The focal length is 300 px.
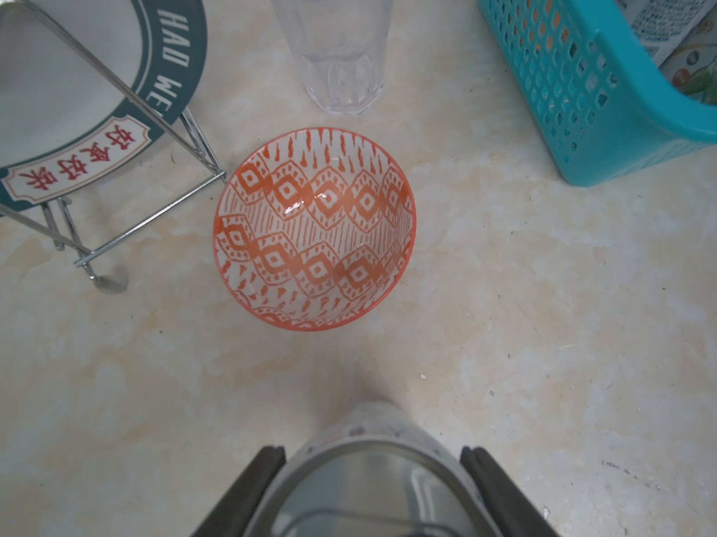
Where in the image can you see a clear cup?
(333, 55)

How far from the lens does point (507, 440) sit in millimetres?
181

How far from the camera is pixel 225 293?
22.0 cm

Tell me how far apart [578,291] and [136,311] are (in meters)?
0.31

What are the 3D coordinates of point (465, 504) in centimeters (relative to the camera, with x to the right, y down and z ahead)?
(2.3, 4.7, 6.2)

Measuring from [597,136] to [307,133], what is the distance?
0.16 metres

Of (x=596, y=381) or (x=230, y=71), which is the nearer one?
(x=596, y=381)

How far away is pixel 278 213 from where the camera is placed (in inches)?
8.22

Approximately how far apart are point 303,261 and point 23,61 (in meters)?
0.15

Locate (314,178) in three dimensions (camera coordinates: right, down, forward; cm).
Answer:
(-2.9, -5.6, 20.6)

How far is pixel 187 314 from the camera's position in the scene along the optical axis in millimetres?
218

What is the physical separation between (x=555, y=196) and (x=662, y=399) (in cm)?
13.9

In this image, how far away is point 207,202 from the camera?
240 mm

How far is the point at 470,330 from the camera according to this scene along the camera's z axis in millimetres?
200

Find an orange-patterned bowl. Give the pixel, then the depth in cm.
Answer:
(314, 227), 21.6 cm

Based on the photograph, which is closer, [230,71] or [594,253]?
[594,253]

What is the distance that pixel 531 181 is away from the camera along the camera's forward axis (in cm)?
22.4

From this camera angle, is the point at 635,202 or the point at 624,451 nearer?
the point at 624,451

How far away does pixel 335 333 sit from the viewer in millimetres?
206
